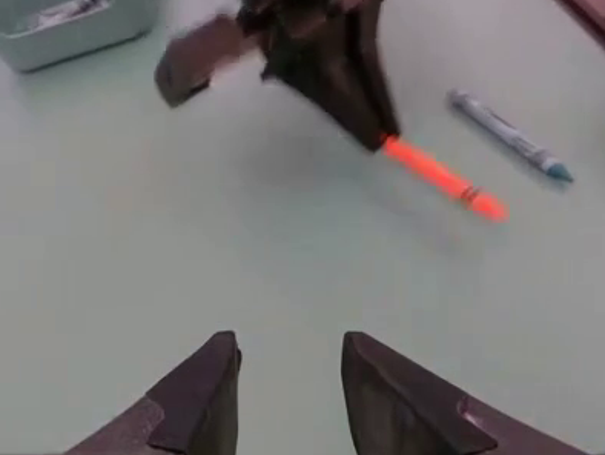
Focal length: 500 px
Prompt: How far do the arm's fingertips sit from the orange crayon near [418, 160]?
(1) 0.75 m (2) 0.40 m (3) 0.22 m (4) 1.38 m
Response: (3) 0.22 m

Prompt: What 3D move, in the hand's own frame, puts the fingertips on the teal crayon near [462, 102]?
(1) right 0.12 m, up 0.05 m, forward 0.23 m (2) right 0.12 m, down 0.05 m, forward 0.23 m (3) left 0.12 m, down 0.05 m, forward 0.23 m (4) left 0.12 m, up 0.05 m, forward 0.23 m
Response: (1) right 0.12 m, up 0.05 m, forward 0.23 m

